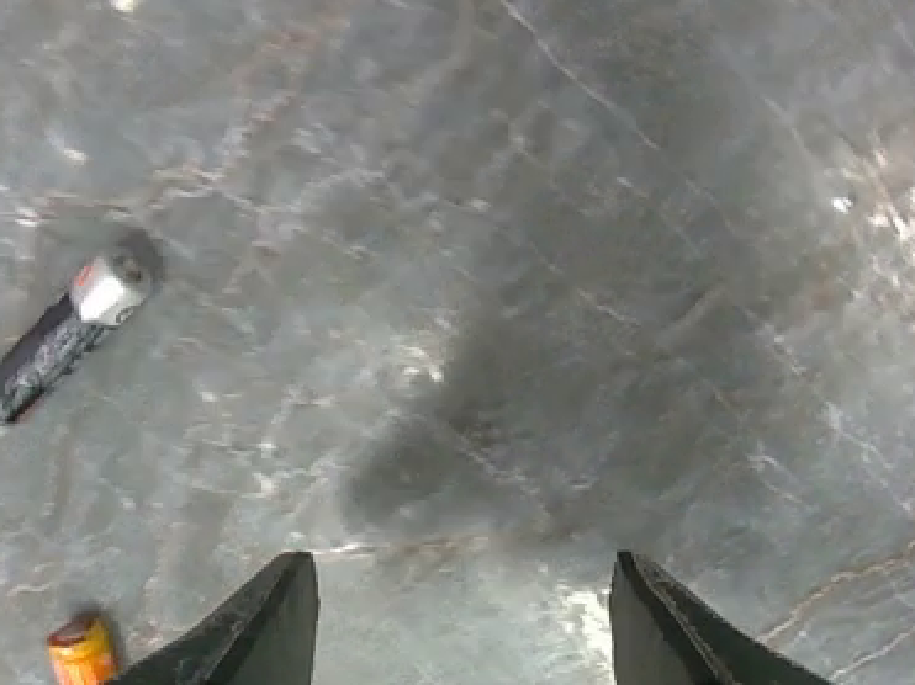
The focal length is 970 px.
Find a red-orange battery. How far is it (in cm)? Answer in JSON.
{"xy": [80, 646], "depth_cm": 17.7}
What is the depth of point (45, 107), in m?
0.153
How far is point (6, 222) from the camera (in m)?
0.161
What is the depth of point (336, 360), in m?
0.156
